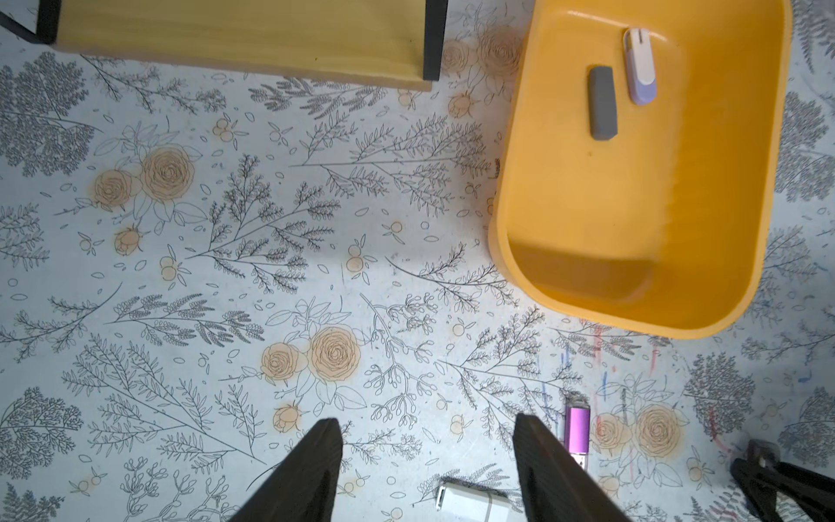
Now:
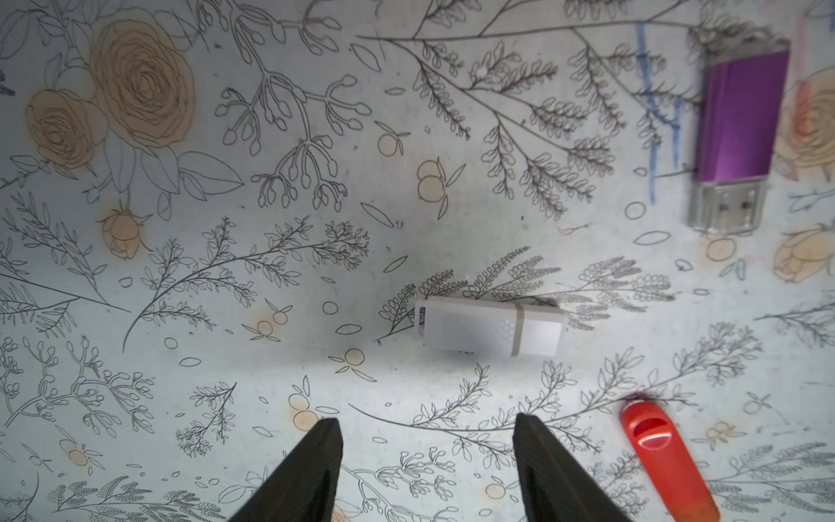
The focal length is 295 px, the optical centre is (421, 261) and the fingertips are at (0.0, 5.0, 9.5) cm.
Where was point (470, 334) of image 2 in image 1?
[464, 508]
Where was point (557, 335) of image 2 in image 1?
[506, 514]
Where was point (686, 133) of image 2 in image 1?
[560, 426]
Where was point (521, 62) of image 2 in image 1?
[500, 385]
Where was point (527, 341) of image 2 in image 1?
[491, 516]
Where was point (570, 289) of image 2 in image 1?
[513, 489]
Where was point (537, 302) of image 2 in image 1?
[497, 494]
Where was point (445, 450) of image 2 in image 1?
out of view
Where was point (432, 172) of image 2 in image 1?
[458, 420]
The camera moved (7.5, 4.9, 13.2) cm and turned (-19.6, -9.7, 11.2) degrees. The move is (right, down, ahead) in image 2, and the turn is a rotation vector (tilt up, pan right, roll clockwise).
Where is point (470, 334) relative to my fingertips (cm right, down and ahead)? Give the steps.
In image 1: (464, 508)
Lens distortion: small
With the camera's turn undone = (464, 508) rotated by (19.6, 9.7, -11.2) degrees = (536, 363)
Shift in x = 536 − 470 = 66 px
Pixels from centre = 536 − 421 = 115 px
Depth = (focal length × move right − pixels from centre × move ahead) ÷ shift = (295 × 7.5 − 115 × 13.2) ÷ 66 = (2212.5 − 1518) ÷ 66 = 694.5 ÷ 66 = 10.5 cm
Right of the camera ≈ 1.7 cm
Down from the camera ≈ 2.4 cm
Offset = (right, down, depth) − fingertips = (1.7, 2.4, 10.5) − (0.0, 5.0, 9.5) = (1.7, -2.6, 1.0) cm
Between the fingers? no
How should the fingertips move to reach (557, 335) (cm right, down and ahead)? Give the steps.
In image 1: (506, 514)
Lens distortion: small, but non-square pixels can throw off triangulation
Estimated depth ≈ 10.6 cm
Right of the camera ≈ 4.9 cm
Down from the camera ≈ 2.5 cm
Offset = (right, down, depth) − fingertips = (4.9, 2.5, 10.6) − (0.0, 5.0, 9.5) = (4.9, -2.5, 1.1) cm
Between the fingers? no
